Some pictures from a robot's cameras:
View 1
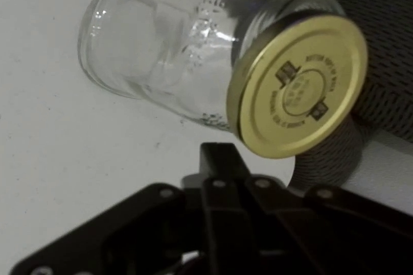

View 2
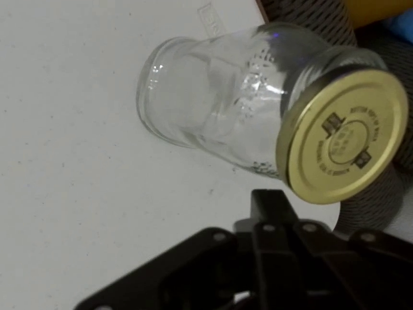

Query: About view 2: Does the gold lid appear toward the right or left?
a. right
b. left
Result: a.
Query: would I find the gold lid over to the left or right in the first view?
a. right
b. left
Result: a.
